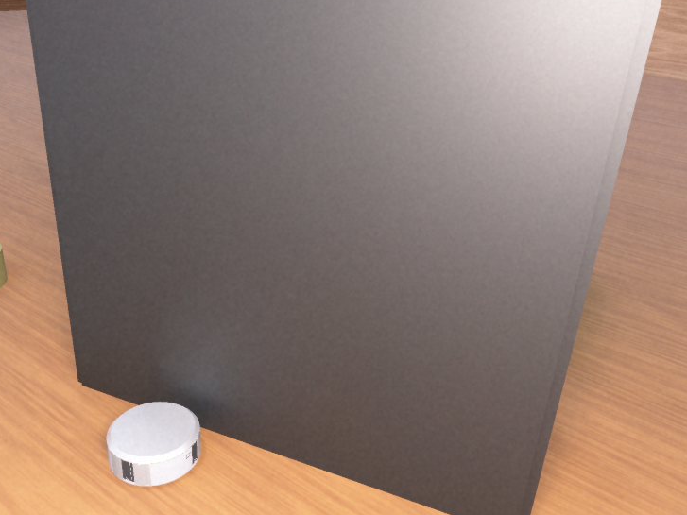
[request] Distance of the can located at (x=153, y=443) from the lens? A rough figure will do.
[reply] Its depth is about 0.60 meters.
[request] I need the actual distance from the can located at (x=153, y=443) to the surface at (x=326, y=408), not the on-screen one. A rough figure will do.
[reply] They're about 0.16 meters apart.
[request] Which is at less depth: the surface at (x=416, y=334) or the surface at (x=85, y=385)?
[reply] The surface at (x=416, y=334) is closer to the camera.
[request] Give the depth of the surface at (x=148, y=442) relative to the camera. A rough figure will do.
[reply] Looks like 0.60 meters.
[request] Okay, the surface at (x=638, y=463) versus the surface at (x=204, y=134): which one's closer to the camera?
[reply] Going with the surface at (x=204, y=134).
